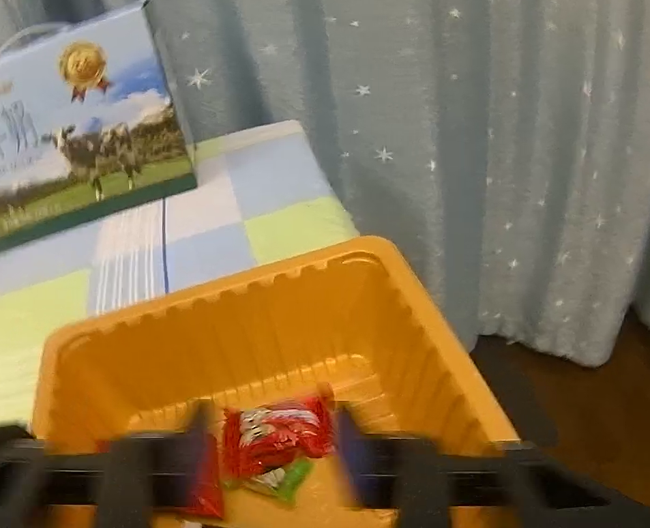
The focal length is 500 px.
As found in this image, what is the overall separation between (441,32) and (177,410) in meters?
0.662

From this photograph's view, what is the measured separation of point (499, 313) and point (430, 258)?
1.240 feet

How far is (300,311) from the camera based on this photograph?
301 millimetres

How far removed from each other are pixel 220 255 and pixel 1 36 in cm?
42.0

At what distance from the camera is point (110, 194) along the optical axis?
50.3 centimetres

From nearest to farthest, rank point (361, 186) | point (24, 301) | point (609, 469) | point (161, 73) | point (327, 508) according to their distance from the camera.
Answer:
point (327, 508)
point (24, 301)
point (161, 73)
point (361, 186)
point (609, 469)

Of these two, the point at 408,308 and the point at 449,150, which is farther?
the point at 449,150

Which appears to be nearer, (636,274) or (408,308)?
(408,308)

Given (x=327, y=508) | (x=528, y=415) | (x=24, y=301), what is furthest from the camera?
(x=528, y=415)

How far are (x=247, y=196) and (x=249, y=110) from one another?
0.251 meters

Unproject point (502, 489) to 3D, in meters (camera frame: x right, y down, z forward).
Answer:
(0.030, 0.037, 0.076)

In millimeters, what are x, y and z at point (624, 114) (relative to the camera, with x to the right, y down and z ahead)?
(549, -273, 790)

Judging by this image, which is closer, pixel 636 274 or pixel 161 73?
pixel 161 73

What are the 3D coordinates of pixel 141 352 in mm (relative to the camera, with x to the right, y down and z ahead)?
(-108, 52, 285)

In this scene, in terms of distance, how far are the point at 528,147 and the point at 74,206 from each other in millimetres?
798

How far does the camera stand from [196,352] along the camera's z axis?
0.963 feet

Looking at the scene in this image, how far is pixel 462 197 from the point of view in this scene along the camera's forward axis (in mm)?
929

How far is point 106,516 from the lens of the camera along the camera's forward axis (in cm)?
6.1

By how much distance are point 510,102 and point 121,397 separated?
32.37 inches

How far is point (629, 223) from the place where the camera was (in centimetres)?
89.8

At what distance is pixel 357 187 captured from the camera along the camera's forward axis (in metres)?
0.820

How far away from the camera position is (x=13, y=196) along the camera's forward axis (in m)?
0.471

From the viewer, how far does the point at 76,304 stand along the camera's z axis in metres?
0.400
